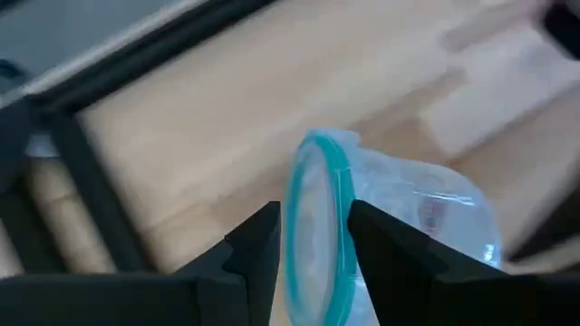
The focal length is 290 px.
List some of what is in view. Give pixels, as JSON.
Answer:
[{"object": "container", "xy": [412, 197]}]

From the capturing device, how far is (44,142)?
0.710ft

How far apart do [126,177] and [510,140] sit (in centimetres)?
29.8

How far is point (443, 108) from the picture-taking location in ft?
0.74

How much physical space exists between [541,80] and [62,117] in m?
0.37

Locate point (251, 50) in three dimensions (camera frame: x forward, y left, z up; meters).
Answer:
(0.230, 0.032, 0.091)

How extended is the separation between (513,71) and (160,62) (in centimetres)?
27.8

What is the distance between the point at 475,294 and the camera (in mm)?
46

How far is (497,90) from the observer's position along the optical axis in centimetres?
22.7

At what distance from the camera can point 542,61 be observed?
22.8 centimetres

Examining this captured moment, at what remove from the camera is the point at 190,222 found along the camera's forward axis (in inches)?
8.76

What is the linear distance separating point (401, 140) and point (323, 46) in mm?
96

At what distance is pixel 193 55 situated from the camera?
230 mm

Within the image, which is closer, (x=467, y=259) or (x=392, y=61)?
(x=467, y=259)

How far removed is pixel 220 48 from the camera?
230 mm

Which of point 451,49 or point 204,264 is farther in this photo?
point 451,49

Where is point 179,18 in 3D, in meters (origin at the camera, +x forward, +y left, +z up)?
(0.228, 0.088, 0.115)
